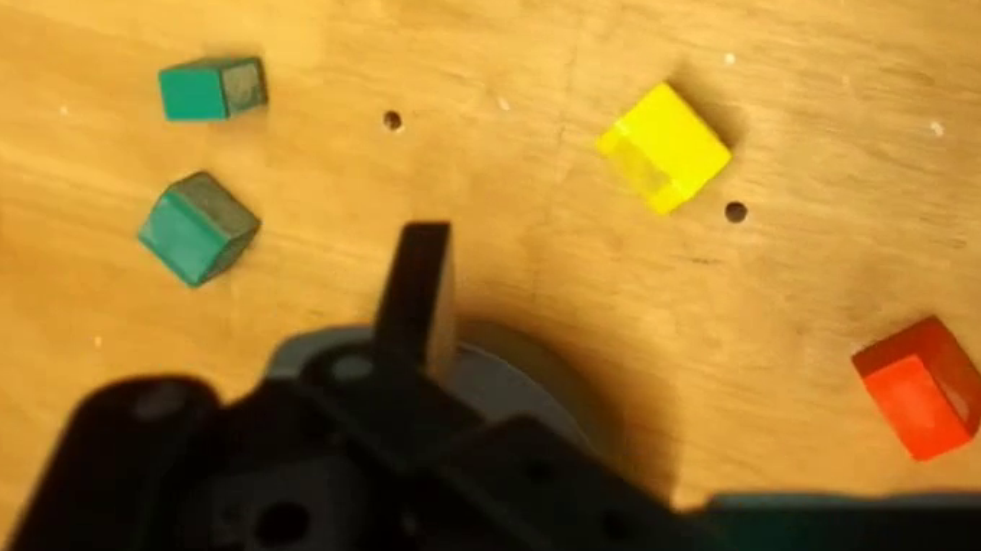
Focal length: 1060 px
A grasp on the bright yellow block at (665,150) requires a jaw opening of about 4.0 cm.
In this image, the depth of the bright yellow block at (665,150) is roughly 40.3 cm.
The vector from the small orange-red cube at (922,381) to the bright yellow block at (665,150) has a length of 13.0 cm.
